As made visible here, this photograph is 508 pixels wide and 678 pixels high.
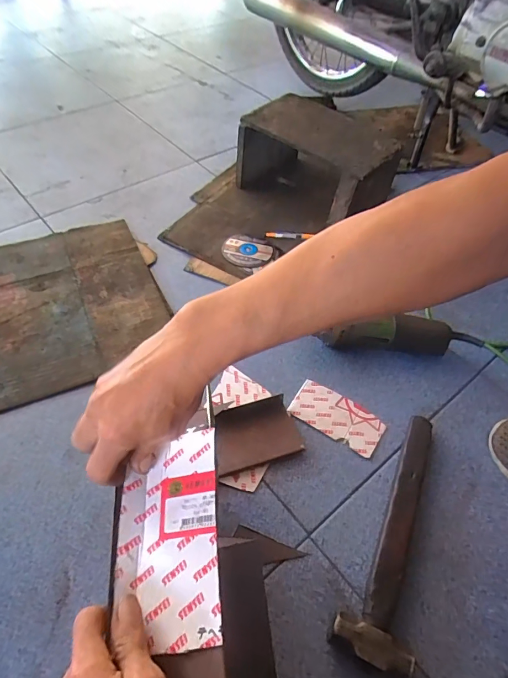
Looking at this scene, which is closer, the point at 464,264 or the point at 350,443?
the point at 464,264

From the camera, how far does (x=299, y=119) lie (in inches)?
32.87

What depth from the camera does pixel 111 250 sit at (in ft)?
2.633

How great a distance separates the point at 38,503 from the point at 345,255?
48.4cm

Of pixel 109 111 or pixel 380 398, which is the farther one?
pixel 109 111

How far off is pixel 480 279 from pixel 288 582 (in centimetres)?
39.4

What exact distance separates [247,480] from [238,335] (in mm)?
320

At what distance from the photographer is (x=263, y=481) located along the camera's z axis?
54.5 centimetres

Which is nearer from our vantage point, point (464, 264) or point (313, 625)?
point (464, 264)

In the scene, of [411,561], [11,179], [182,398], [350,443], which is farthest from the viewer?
[11,179]

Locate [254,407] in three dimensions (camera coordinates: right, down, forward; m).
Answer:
(0.001, 0.100, 0.589)

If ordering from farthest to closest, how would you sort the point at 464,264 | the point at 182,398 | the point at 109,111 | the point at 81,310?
the point at 109,111 > the point at 81,310 > the point at 182,398 > the point at 464,264

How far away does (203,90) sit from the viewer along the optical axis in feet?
4.507

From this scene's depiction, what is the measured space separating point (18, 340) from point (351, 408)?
54.0cm

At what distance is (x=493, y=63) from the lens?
75.9 centimetres

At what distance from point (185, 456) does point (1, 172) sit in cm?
96.2

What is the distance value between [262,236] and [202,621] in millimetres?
709

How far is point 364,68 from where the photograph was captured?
1.127 metres

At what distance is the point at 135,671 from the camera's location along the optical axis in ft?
0.800

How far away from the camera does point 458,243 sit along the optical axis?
25.3 centimetres

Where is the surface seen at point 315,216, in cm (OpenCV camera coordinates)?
(13.1, -26.2, 89.3)

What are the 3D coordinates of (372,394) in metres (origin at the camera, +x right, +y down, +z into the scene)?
(0.186, 0.088, 0.641)

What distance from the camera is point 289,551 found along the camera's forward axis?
493 millimetres
